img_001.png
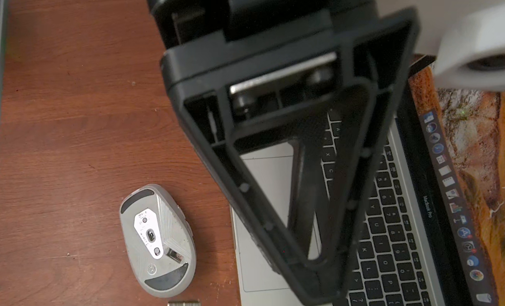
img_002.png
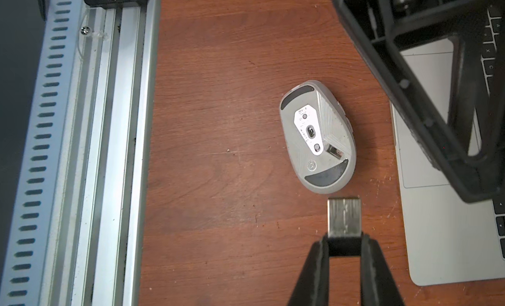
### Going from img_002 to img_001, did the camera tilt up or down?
up

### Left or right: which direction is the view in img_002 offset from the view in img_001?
left

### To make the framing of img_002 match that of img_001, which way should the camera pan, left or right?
right

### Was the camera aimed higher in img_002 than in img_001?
no

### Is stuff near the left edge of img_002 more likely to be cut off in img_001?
yes

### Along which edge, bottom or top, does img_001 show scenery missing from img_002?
top

